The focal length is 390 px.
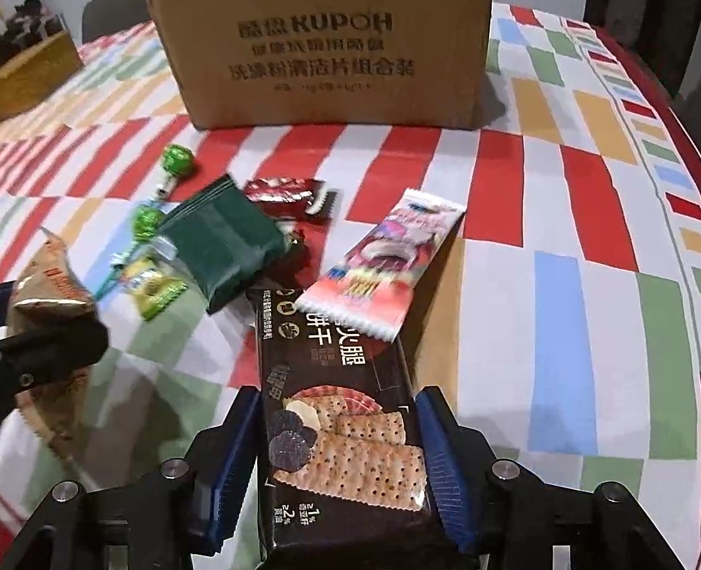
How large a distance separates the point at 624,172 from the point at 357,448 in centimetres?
28.7

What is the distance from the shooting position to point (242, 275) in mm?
178

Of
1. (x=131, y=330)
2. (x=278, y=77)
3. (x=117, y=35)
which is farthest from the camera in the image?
(x=117, y=35)

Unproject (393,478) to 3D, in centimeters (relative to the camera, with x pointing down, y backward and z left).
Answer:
(5.1, -9.3, -1.2)

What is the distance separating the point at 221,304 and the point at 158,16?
21.7 centimetres

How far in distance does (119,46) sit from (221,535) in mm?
844

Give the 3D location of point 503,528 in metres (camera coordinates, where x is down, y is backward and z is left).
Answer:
(0.047, -0.061, -0.030)

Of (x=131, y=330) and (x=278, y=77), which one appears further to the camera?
(x=278, y=77)

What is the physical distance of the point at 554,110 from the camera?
0.287m

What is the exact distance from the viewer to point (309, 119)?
0.282 meters

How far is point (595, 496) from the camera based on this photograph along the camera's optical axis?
6.6cm

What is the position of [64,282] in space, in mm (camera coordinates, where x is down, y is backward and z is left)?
(-1, -115, 105)

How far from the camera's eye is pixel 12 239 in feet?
0.853

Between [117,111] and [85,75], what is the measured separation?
29.7cm

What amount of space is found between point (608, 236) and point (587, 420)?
4.78 inches

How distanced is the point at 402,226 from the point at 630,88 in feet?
1.269

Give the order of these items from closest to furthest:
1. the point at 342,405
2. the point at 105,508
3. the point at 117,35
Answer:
the point at 105,508 < the point at 342,405 < the point at 117,35

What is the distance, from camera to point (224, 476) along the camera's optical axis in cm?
7.4

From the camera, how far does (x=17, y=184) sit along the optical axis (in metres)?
0.317

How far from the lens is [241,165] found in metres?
0.267

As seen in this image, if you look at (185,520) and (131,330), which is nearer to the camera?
(185,520)

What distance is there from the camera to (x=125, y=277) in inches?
8.12

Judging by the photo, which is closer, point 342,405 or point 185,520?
point 185,520
